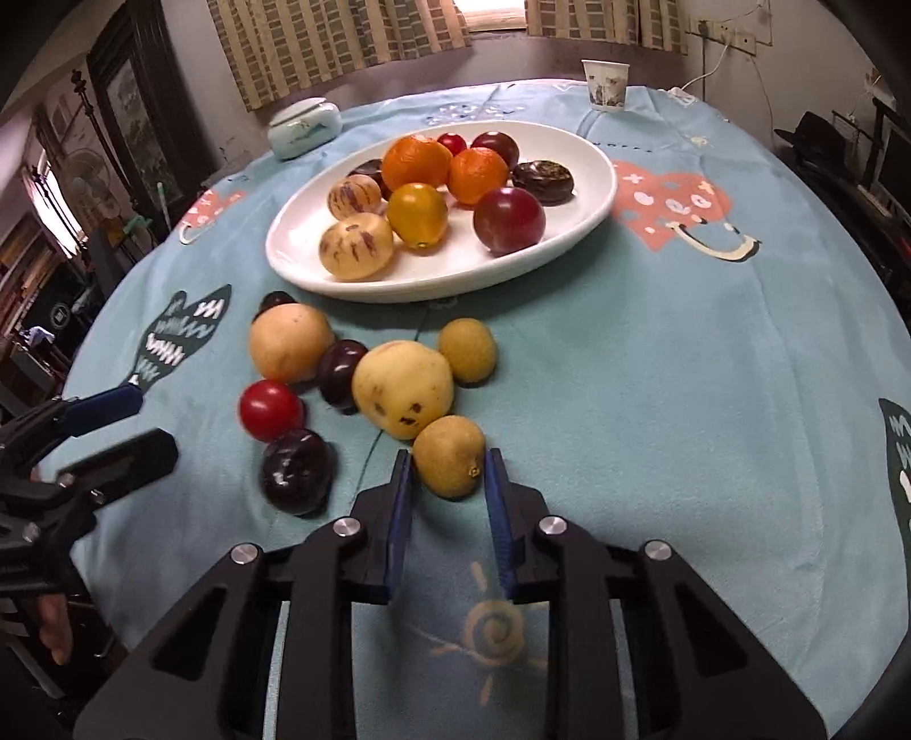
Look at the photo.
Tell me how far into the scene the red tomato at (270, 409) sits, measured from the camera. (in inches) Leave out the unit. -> 5.5
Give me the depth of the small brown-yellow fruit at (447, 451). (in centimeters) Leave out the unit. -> 11.4
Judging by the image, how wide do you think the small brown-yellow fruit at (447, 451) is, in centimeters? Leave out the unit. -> 2.4
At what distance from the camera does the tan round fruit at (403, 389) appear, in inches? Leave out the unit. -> 4.9
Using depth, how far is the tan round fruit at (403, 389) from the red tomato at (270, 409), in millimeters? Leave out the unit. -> 66
